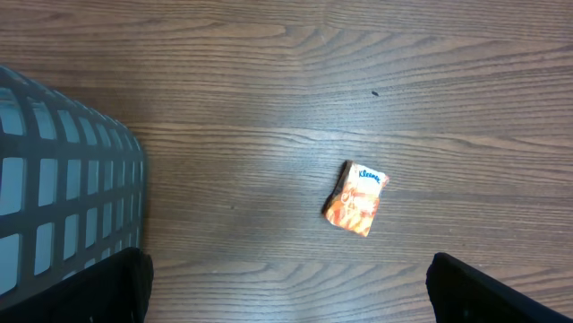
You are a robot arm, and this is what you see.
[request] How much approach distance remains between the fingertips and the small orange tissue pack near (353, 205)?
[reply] 20.0 centimeters
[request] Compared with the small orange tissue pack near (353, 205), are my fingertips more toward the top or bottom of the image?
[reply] Bottom
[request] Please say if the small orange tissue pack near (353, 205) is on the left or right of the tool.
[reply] Right
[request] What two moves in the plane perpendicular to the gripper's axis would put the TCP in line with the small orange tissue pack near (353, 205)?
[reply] Right by 7.3 centimeters / down by 11.3 centimeters
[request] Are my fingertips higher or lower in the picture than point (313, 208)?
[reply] Lower
